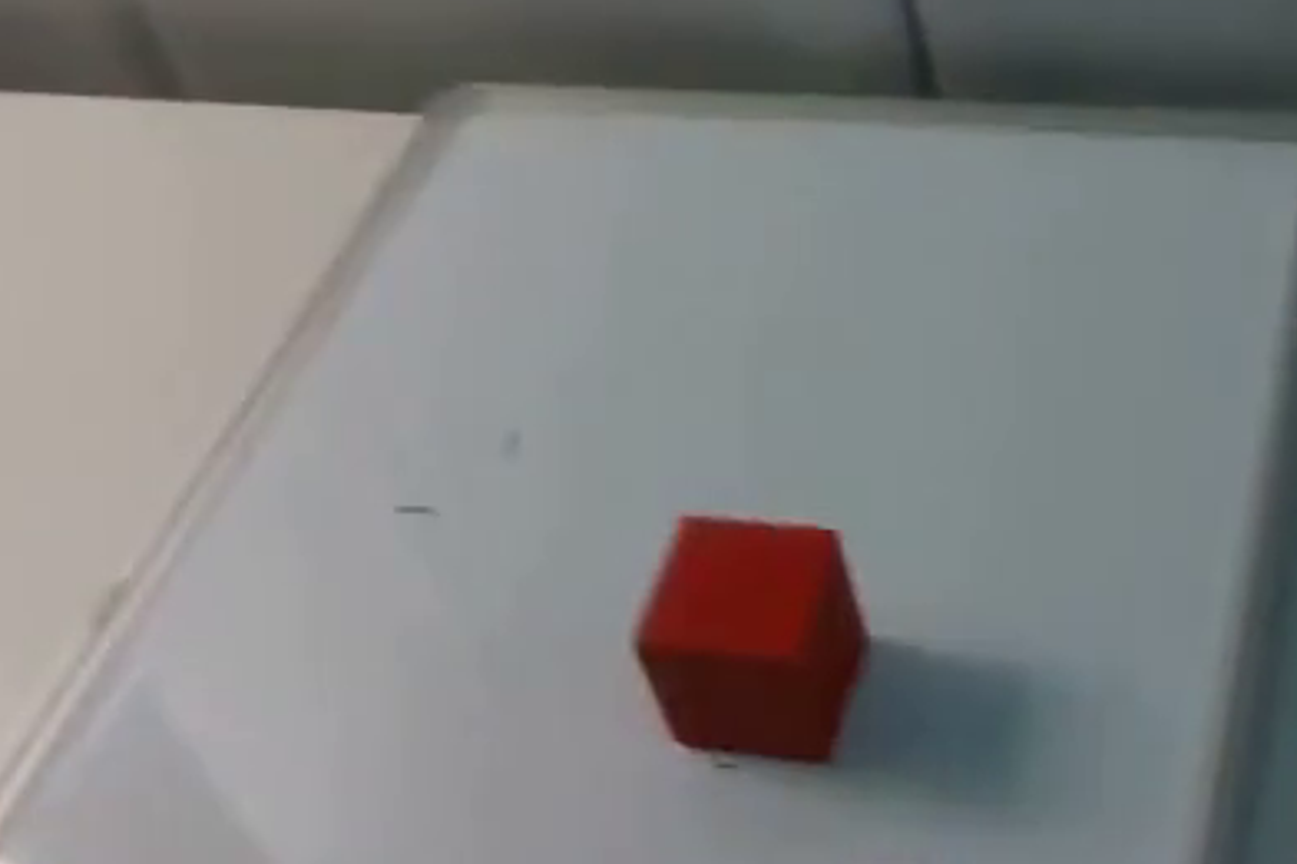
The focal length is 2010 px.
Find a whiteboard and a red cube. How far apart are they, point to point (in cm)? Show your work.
Whiteboard: at (375, 812), depth ~ 60.4 cm
Red cube: at (749, 637), depth ~ 56.0 cm
Gap in the image plane ~ 12.8 cm
Depth gap = 60.4 - 56.0 = 4.4 cm
Total distance = sqrt(gap in the image plane**2 + depth gap**2) = sqrt(12.8**2 + 4.4**2) = 13.5 cm
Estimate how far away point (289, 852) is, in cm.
60.1
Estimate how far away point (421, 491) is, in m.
0.694
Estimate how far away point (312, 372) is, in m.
0.748
